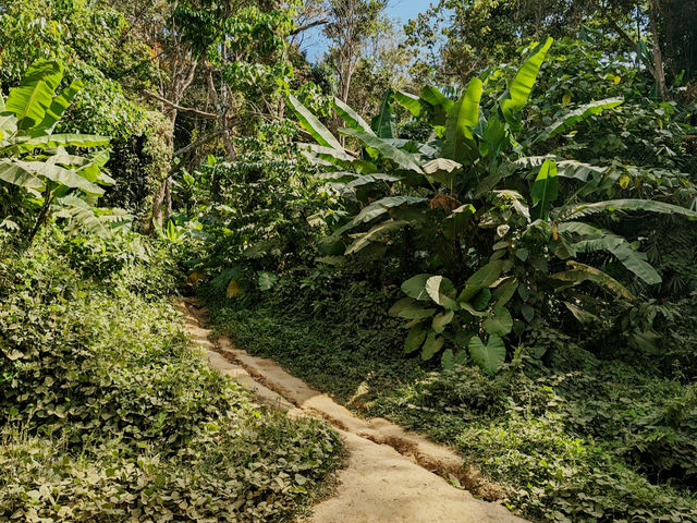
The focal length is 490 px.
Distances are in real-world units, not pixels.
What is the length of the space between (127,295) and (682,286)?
814 centimetres

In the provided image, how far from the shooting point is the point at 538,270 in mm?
6047

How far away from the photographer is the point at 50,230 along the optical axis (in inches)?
239

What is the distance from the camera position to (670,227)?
8.09 metres

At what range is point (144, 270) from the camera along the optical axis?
7746 mm

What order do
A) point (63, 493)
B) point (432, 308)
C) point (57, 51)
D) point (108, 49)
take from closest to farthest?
point (63, 493), point (432, 308), point (57, 51), point (108, 49)

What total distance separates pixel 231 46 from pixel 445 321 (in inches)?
311

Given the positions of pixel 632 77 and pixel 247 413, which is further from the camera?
pixel 632 77

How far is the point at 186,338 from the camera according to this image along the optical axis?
18.5 ft

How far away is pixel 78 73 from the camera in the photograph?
7977 mm

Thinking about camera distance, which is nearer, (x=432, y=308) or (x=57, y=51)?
(x=432, y=308)

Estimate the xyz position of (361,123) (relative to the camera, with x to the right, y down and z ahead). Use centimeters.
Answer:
(18, -203, 724)

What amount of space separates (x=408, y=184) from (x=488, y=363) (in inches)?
112

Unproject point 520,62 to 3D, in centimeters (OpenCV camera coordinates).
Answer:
(355, -412, 1017)

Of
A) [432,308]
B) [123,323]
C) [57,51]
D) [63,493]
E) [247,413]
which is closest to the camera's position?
[63,493]

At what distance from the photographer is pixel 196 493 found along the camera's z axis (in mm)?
2975

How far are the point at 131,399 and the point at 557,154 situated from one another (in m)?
7.07

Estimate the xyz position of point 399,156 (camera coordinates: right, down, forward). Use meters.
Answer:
(0.66, -1.36, 6.36)

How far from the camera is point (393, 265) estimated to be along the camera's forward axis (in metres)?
7.86

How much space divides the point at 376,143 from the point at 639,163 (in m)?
5.00

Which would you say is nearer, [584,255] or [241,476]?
[241,476]

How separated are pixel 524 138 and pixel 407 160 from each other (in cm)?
299

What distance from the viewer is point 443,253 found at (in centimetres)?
658
